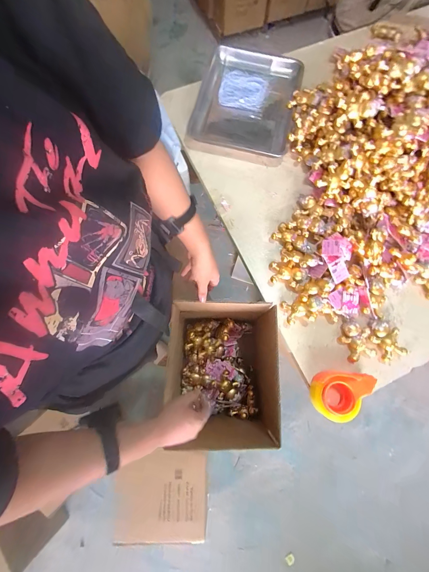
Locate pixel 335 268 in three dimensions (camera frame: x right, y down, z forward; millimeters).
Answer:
(333, -48, 683)

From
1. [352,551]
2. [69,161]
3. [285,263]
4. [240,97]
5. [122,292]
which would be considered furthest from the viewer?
[352,551]

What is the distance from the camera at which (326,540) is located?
3.608 ft

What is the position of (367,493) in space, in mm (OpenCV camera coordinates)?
(710, 961, 1147)

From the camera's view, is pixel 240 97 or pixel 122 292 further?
pixel 240 97

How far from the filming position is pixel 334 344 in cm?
70.4

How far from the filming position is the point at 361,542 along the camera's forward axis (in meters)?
1.086

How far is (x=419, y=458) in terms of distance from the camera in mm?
1209

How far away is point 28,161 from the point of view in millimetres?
178

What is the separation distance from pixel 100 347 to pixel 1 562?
120.2 cm

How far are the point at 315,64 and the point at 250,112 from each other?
38.4 cm

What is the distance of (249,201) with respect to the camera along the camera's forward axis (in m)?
0.811

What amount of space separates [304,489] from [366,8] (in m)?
2.187

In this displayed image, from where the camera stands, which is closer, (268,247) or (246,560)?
(268,247)

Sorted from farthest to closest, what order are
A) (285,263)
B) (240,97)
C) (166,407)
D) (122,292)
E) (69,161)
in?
(240,97) > (285,263) > (166,407) > (122,292) > (69,161)

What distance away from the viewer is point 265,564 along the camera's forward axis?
3.669ft

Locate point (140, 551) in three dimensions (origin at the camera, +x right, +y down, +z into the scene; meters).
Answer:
(-0.351, 1.250, 1.168)

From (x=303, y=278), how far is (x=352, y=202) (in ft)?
0.879

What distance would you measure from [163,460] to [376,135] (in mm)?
1374

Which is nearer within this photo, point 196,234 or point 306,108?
point 196,234

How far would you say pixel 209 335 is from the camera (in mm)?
837

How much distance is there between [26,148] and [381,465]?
1707mm

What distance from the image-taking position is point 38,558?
1.102 metres
